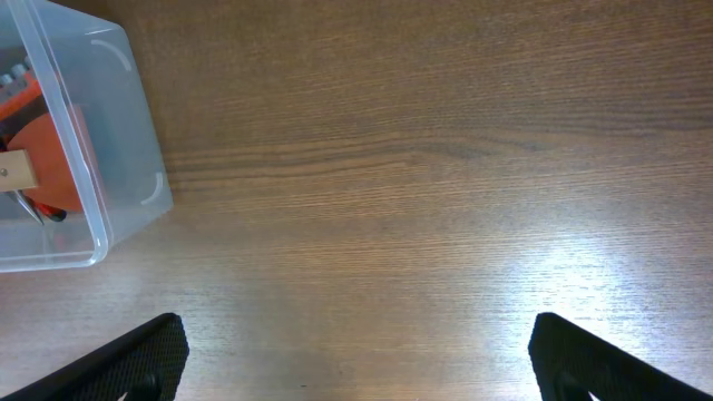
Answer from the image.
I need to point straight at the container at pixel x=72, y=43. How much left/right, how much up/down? About 7.6 inches left and 2.6 inches up.
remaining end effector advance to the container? 7.6 inches more.
